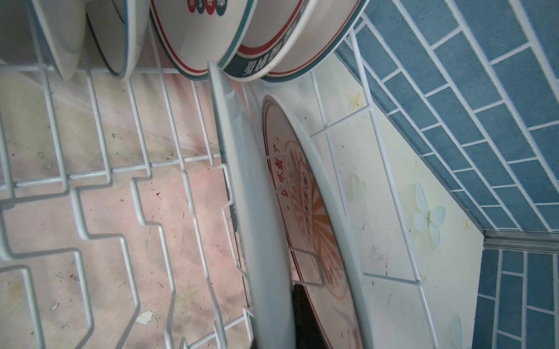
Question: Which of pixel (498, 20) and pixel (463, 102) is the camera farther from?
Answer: Pixel (463, 102).

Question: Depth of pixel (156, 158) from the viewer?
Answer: 190 millimeters.

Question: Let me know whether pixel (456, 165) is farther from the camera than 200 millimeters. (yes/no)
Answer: Yes.

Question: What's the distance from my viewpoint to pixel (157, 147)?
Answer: 191 millimeters.

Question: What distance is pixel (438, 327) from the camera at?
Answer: 348 millimeters.

